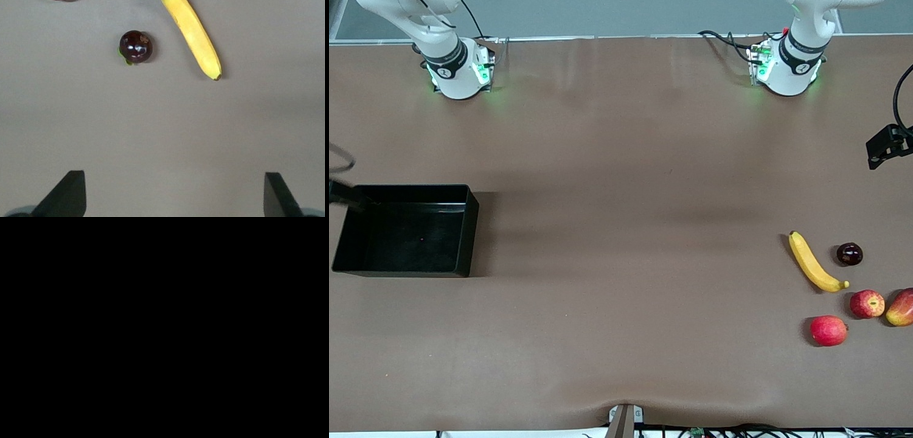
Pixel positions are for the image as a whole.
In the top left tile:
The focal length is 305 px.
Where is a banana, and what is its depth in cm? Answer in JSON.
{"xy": [190, 31], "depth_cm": 53.3}
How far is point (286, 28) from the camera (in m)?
0.56
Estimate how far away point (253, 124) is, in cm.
59.8
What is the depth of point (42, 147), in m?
0.64
